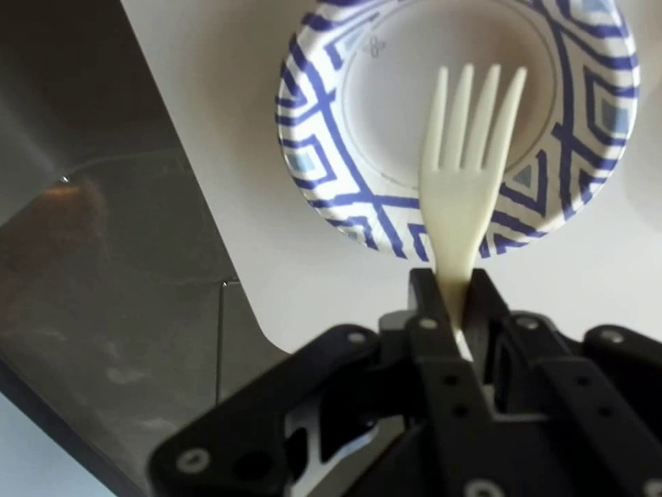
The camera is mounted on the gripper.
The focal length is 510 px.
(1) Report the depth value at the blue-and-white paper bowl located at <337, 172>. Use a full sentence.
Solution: Looking through the camera, the blue-and-white paper bowl located at <337, 172> is about 9.8 in away.
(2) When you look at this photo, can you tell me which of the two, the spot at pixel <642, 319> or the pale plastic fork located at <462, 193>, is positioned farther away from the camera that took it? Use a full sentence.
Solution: Between the spot at pixel <642, 319> and the pale plastic fork located at <462, 193>, the more distant from the lens is the spot at pixel <642, 319>.
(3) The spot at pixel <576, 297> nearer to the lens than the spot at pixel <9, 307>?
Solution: Yes
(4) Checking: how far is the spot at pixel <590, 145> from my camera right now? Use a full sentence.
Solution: The distance from the camera to the spot at pixel <590, 145> is 8.6 in.
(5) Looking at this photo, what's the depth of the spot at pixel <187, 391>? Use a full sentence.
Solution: The distance between the lens and the spot at pixel <187, 391> is 73.1 in.
